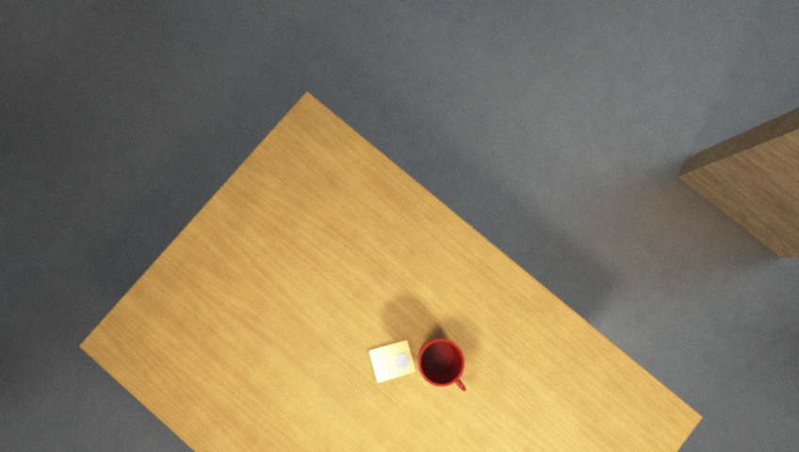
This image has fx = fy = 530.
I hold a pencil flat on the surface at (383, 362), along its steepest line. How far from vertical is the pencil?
~89°.

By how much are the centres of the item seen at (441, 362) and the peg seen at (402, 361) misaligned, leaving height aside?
~7.7 centimetres.

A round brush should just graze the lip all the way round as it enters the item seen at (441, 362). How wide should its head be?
~8.1 centimetres.

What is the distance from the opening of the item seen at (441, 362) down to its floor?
~11.2 centimetres.

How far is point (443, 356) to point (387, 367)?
~12.2 centimetres.

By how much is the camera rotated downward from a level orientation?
~83°.

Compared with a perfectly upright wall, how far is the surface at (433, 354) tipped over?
~90°.

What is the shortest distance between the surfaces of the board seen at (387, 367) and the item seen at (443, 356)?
~1.3 centimetres.

